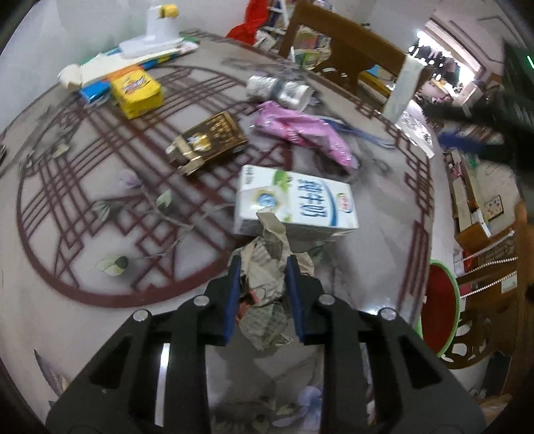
> Which way should a virtual pan shift the view, left or right, so that the yellow box near (138, 94) drifts toward the edge?
Right
> Say someone nudges the yellow box near (138, 94) straight toward the middle of the picture. Would it slide left or right?
Right
